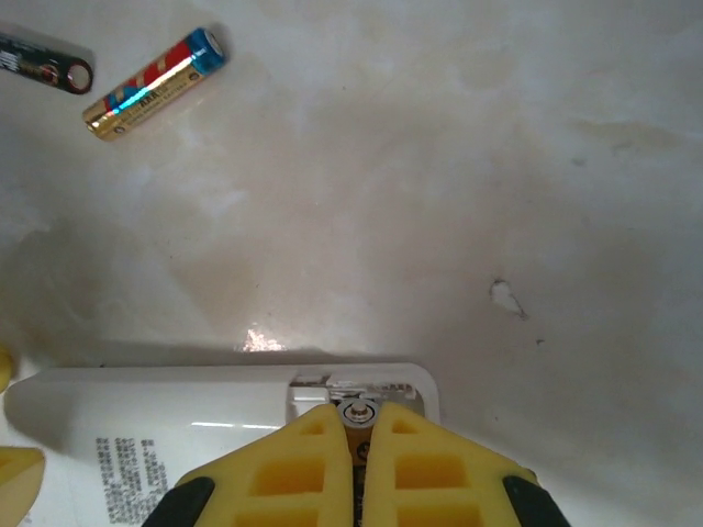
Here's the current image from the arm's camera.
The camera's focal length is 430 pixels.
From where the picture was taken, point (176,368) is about 5 in away.
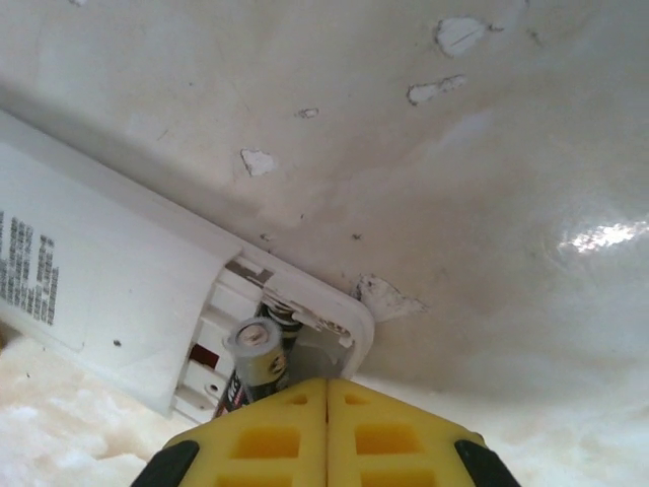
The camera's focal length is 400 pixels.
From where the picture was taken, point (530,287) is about 3 in away.
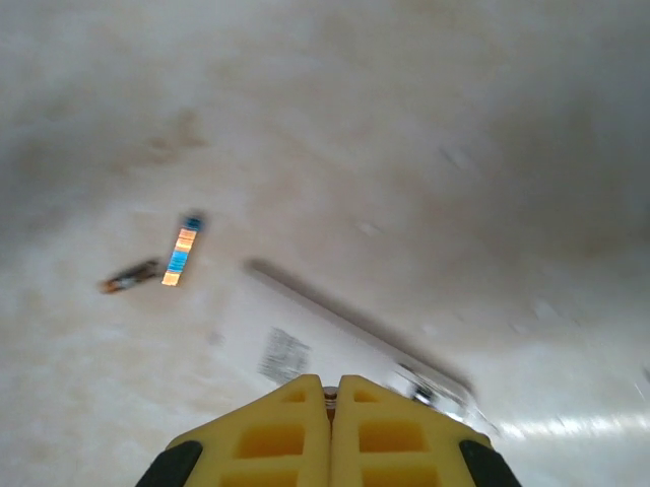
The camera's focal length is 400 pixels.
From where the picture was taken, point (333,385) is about 7 in away.
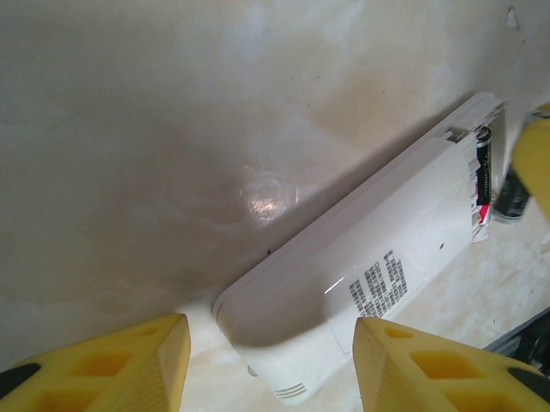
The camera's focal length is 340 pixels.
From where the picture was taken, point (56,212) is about 3 in away.
